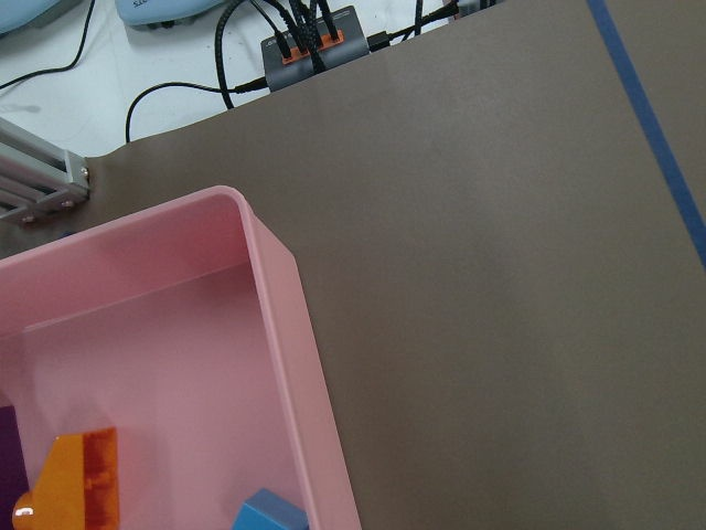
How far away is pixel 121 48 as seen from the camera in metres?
0.53

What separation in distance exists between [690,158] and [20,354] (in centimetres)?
46.4

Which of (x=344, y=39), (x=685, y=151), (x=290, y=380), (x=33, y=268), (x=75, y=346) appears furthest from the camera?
(x=344, y=39)

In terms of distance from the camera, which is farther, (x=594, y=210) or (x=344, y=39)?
(x=344, y=39)

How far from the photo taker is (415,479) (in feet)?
0.99

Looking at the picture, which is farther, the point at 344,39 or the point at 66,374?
the point at 344,39

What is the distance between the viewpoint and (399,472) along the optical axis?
0.998 feet

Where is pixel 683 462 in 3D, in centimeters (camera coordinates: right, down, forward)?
(18.0, 10.9, 27.7)

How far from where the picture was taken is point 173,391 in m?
0.34

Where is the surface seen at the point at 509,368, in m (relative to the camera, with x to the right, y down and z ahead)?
(0.092, 0.062, 0.303)

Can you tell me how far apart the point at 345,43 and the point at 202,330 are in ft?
0.91

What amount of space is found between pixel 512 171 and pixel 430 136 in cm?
5.8

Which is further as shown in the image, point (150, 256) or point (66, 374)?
point (66, 374)

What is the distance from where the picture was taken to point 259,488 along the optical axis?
0.32 m

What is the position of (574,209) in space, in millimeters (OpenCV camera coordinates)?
(135, -33, 312)

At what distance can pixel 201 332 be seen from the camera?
343 mm

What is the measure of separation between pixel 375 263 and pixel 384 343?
52 mm

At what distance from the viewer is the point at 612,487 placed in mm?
282

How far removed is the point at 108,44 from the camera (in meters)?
0.54

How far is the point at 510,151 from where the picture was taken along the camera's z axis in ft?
1.07

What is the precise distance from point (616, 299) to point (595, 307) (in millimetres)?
13

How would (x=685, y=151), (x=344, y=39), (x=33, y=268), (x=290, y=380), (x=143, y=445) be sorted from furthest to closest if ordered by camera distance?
(x=344, y=39), (x=143, y=445), (x=685, y=151), (x=33, y=268), (x=290, y=380)

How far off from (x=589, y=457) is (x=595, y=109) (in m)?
0.21
